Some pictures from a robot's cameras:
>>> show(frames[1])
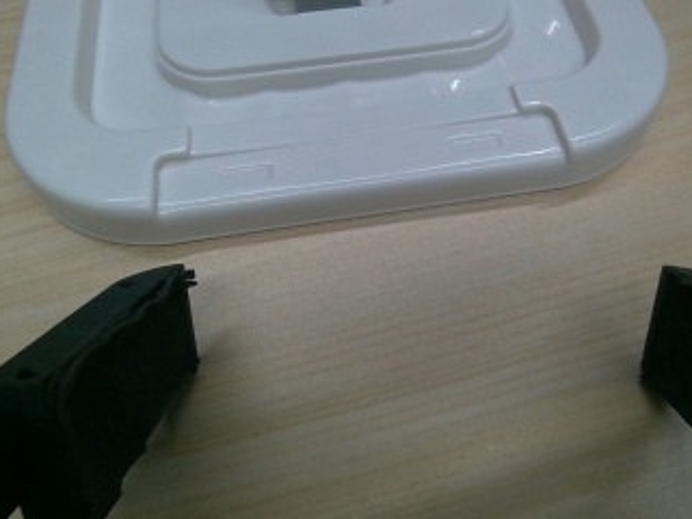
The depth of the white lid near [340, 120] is 11.7 cm.
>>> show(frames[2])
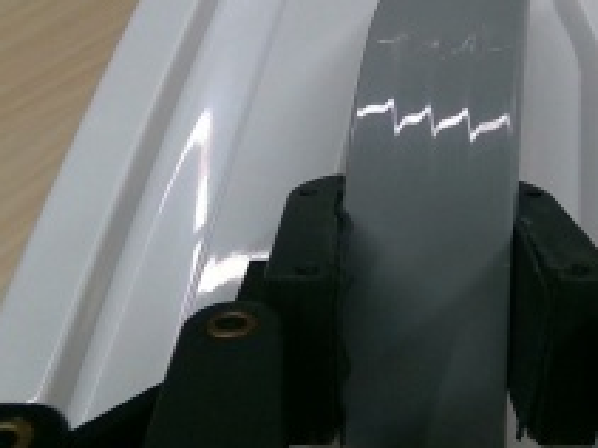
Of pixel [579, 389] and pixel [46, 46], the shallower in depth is pixel [579, 389].
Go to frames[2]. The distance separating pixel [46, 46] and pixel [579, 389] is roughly 33.2 cm.
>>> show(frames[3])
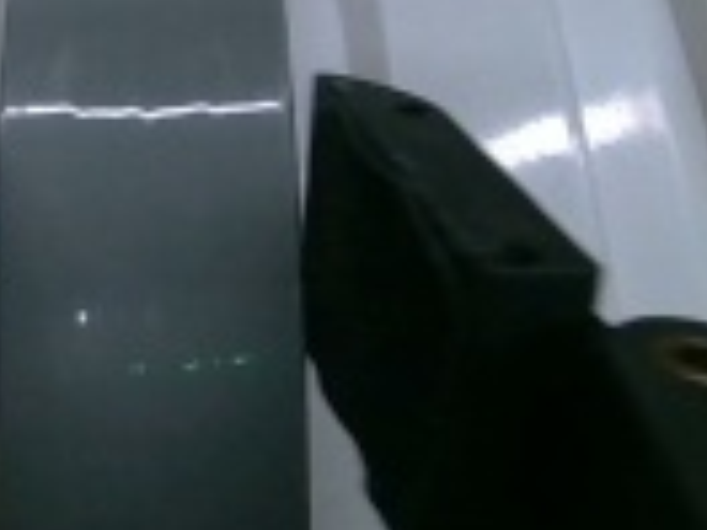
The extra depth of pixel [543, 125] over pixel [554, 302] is 7.8 cm.
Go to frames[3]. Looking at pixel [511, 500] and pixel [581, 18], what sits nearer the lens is pixel [511, 500].
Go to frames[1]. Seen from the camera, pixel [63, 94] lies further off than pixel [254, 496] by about 3.2 cm.
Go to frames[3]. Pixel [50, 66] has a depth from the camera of 8.9 cm.
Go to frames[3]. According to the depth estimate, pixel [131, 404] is 8.4 cm from the camera.
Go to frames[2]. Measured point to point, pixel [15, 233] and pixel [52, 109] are 6.8 cm apart.
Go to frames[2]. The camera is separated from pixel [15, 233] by 29.0 cm.
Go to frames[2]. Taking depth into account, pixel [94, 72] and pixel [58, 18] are 4.8 cm apart.
